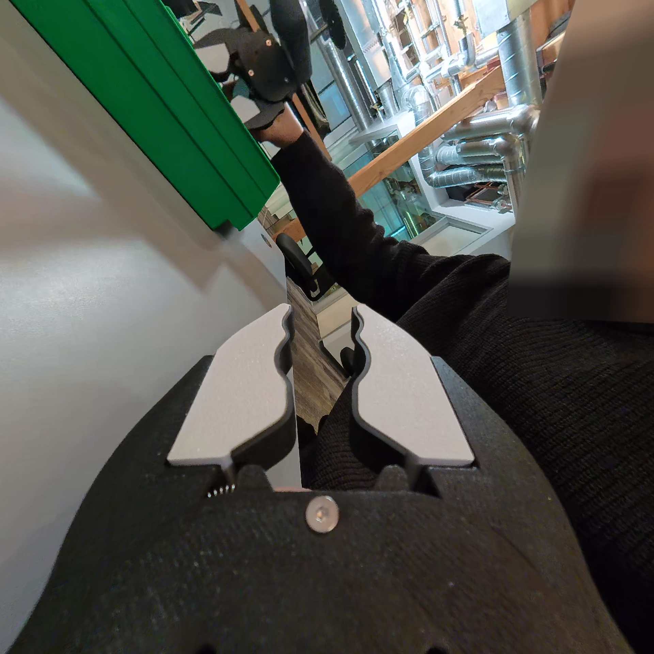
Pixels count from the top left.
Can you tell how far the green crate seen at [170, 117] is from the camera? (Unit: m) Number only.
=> 0.269
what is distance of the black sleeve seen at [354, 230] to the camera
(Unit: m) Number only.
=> 0.459
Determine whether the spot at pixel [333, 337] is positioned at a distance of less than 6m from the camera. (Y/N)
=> Y.
